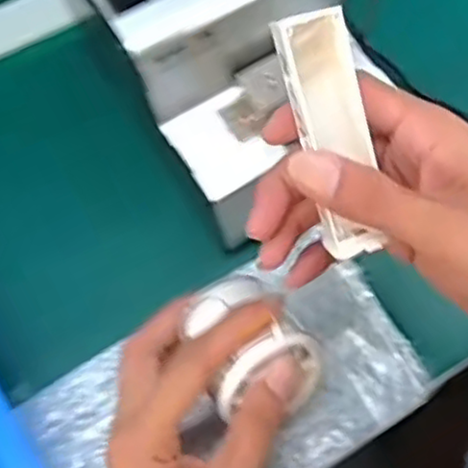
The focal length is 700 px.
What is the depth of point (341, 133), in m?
0.278
